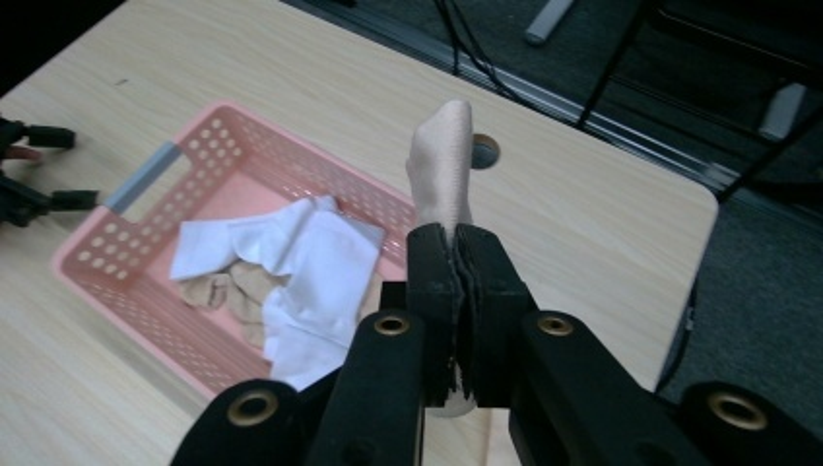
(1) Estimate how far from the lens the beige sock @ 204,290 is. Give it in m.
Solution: 0.398 m.
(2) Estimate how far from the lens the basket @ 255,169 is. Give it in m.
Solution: 0.467 m.
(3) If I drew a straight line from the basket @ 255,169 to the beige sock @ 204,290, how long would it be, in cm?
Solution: 14.4 cm.
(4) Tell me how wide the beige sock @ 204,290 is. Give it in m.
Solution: 0.030 m.
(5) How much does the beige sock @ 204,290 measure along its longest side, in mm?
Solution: 44 mm.
